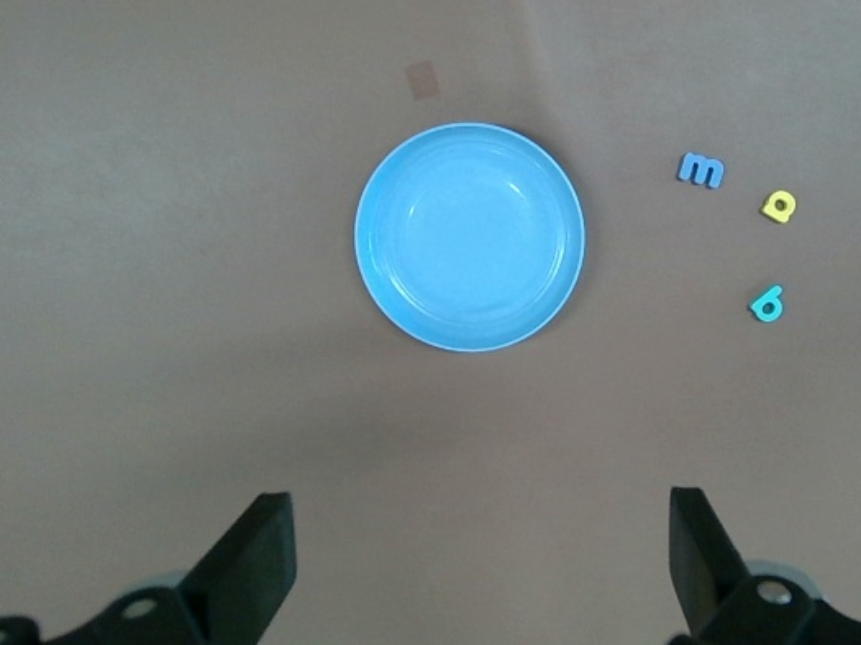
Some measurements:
Can you see a blue plate? Answer: Yes
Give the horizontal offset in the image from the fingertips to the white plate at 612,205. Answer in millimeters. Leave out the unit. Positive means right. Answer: Not found
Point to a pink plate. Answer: Pink plate not found
